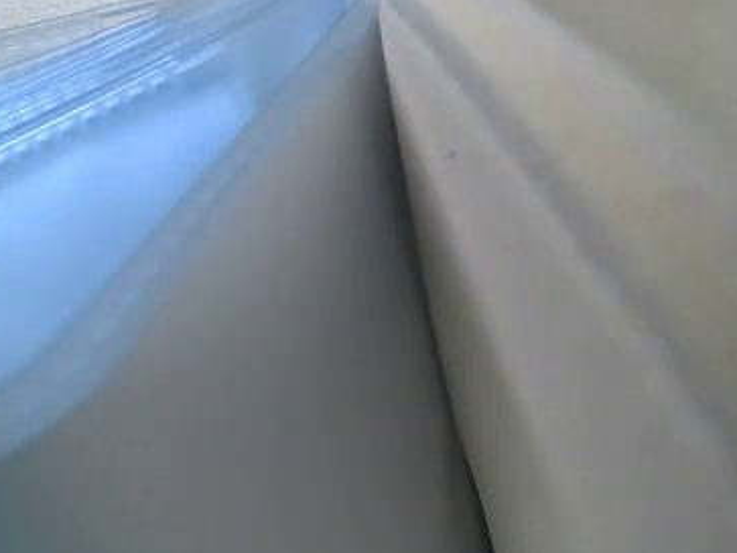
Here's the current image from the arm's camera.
How far away does the point at x=703, y=57 sit from the point where this was shot? In m, please.
0.474 meters.

How far away does the point at x=671, y=66 sit from the point where this was shot? In m, please.
0.475 meters.

How far away does the point at x=664, y=90 sit from the point where this was shot? In m, please.
0.465 meters.

